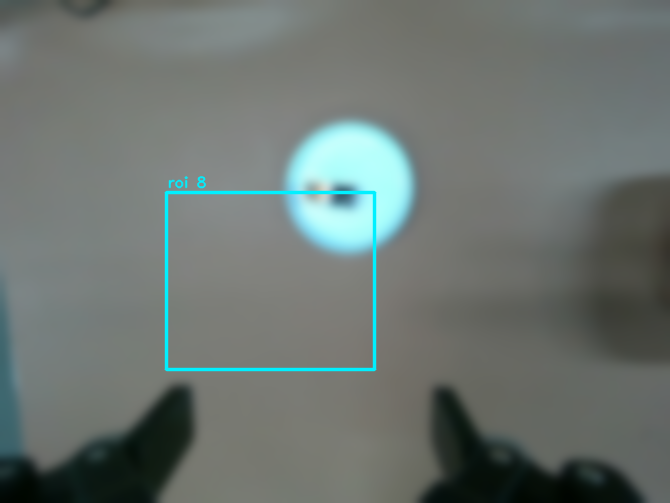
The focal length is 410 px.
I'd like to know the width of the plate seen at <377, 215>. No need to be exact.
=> approx. 187 millimetres
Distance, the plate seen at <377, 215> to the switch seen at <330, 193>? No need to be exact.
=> approx. 76 millimetres
